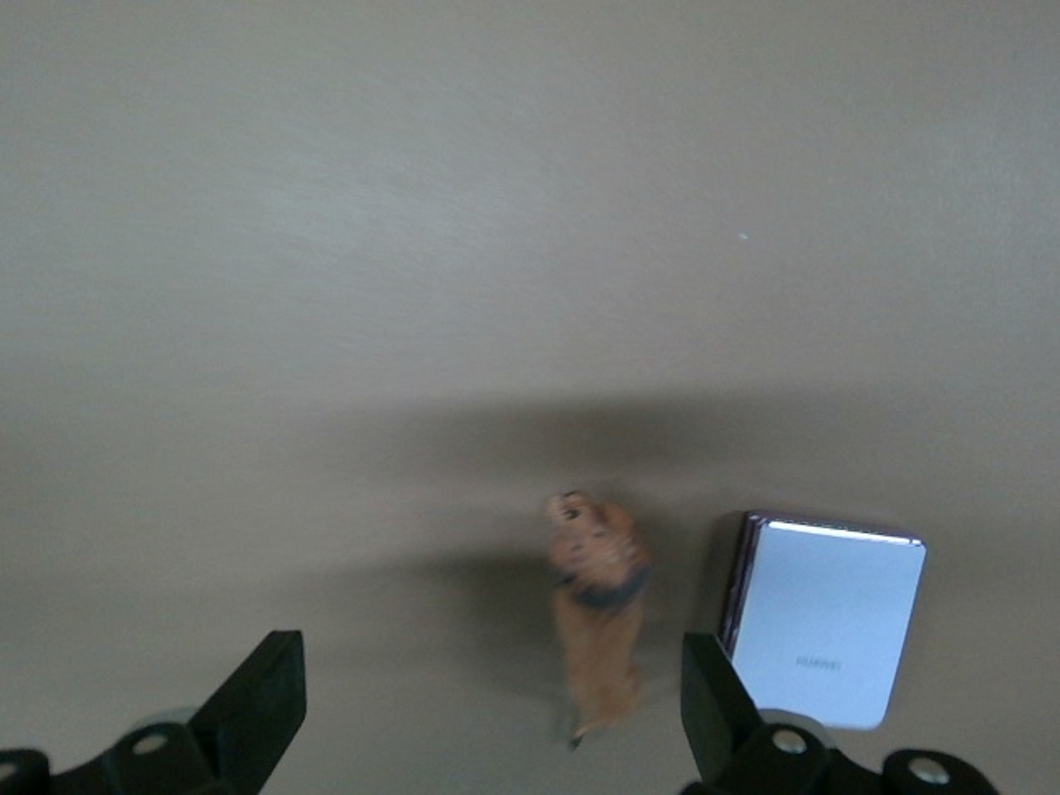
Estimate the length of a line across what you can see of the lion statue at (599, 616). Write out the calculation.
Real size: about 3.1 cm
Endpoints: (554, 620), (643, 614)
Size in pixels = sqrt((643 - 554)^2 + (620 - 614)^2) = 89 px
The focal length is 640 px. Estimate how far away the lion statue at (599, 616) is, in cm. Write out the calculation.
Depth = focal length * real size / size in pixels = 640 * 3.1 / 89 = 22.3 cm
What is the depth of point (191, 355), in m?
0.254
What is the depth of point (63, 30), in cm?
23.5
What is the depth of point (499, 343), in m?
0.260
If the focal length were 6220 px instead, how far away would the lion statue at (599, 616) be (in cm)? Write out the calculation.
Depth = focal length * real size / size in pixels = 6220 * 3.1 / 89 = 216.7 cm
